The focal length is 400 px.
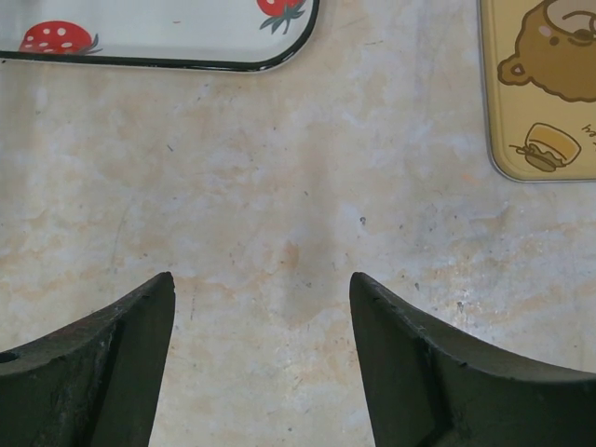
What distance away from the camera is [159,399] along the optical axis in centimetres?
29.3

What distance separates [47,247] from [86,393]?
0.30 meters

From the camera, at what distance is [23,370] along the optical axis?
0.201ft

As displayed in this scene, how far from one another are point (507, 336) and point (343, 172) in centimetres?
15.1

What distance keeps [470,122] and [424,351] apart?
23.7cm

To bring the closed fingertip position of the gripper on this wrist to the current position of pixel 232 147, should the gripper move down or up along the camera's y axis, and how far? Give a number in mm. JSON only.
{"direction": "up", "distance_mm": 79}

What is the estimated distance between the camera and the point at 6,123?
0.33 metres

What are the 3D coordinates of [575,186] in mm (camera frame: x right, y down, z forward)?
(177, -24, 267)

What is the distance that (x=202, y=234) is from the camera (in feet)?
0.98

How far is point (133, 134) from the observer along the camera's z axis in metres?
0.31

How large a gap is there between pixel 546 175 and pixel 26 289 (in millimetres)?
393

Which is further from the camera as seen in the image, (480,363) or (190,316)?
(190,316)

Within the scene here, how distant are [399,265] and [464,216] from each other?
0.177 ft

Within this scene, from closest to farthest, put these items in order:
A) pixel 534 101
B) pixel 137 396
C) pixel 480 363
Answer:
pixel 480 363 → pixel 137 396 → pixel 534 101

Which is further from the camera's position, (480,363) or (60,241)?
(60,241)

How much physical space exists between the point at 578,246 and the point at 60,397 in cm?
29.5

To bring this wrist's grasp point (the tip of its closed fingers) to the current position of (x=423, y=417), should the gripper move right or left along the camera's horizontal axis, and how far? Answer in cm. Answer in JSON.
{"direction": "right", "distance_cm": 3.8}

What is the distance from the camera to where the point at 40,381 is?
58 mm

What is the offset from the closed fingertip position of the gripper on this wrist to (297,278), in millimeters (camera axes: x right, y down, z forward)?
(13, 18, 138)

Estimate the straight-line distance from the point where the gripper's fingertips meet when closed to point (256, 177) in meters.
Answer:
0.16

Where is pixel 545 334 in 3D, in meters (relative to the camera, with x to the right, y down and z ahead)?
(0.156, 0.070, 0.262)

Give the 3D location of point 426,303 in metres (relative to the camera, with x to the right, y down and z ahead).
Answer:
(0.085, 0.053, 0.273)

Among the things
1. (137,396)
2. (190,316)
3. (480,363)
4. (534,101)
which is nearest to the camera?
(480,363)

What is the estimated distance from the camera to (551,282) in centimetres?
26.4

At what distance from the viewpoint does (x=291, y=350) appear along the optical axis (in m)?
0.28

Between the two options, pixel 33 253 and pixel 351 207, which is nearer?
pixel 351 207

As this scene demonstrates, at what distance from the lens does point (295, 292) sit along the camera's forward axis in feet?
0.94
